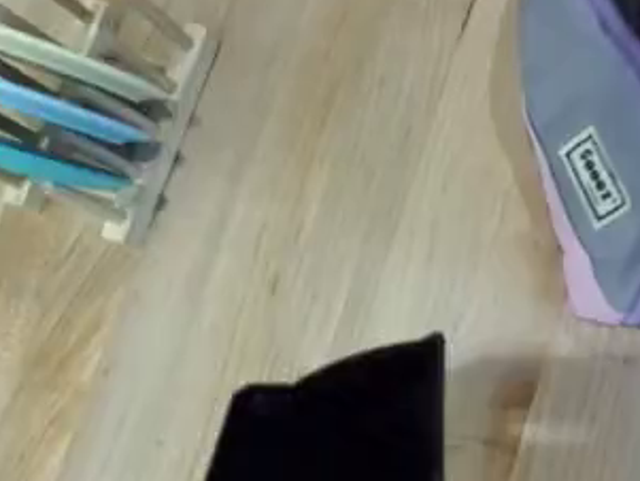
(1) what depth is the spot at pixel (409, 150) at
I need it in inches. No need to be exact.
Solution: 16 in
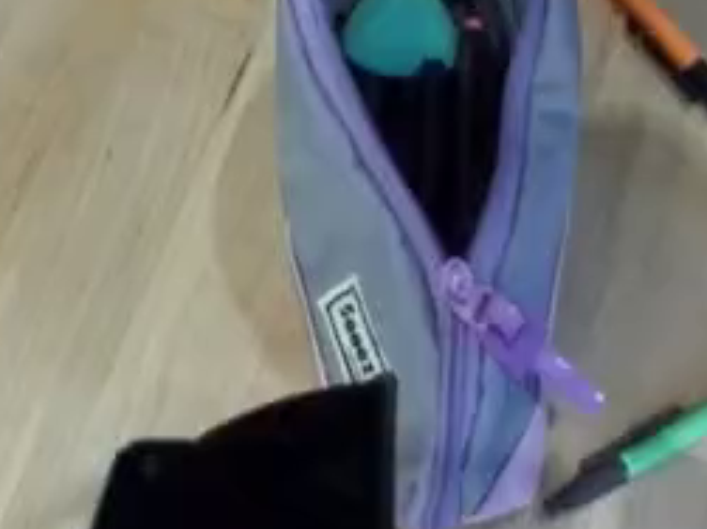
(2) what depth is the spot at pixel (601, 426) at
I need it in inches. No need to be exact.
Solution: 15 in
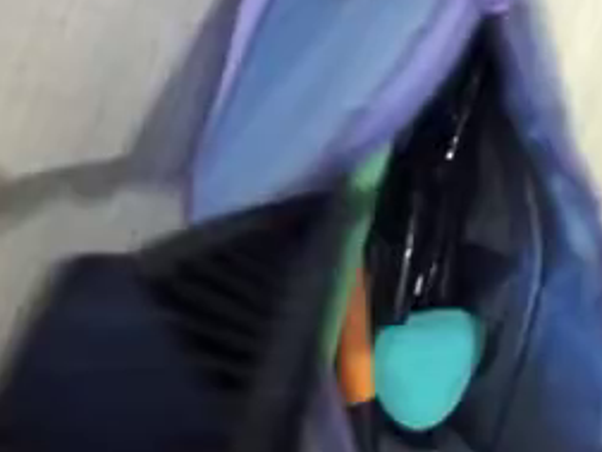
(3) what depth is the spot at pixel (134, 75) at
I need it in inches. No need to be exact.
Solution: 10 in
